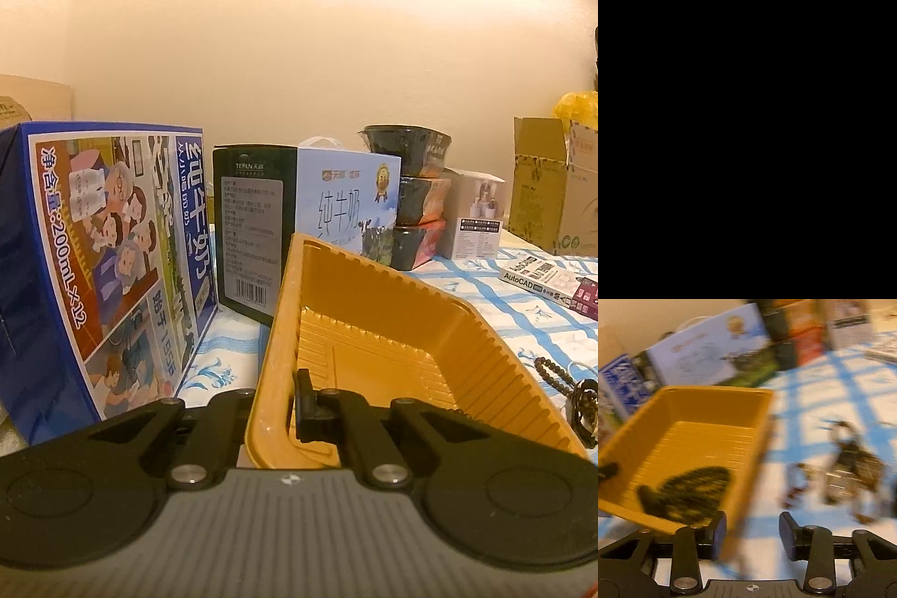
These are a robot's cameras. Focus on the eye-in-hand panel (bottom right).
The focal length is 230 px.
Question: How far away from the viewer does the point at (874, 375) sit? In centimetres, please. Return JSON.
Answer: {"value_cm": 40.8}

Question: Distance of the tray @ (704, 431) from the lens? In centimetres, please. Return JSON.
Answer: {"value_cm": 40.7}

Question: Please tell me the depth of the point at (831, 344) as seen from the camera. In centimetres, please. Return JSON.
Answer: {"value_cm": 59.9}

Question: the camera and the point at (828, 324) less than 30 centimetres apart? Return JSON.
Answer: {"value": false}

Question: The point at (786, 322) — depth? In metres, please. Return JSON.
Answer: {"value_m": 0.524}

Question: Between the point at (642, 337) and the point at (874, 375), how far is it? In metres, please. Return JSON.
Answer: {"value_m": 1.414}

